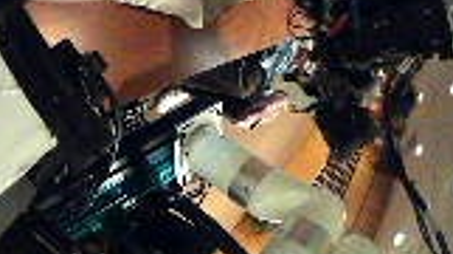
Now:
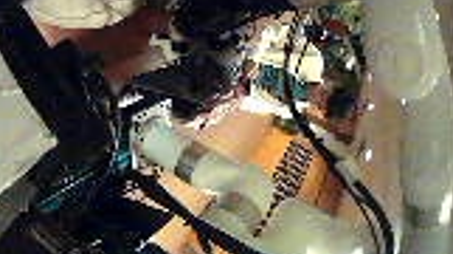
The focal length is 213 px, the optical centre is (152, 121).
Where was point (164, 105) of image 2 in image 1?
[214, 110]
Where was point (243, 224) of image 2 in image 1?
out of view
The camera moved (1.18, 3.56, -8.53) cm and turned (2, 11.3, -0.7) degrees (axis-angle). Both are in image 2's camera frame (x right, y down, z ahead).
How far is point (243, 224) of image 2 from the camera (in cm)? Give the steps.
Same point in image 1: out of view, so can't triangulate
Estimated depth ≈ 32.8 cm
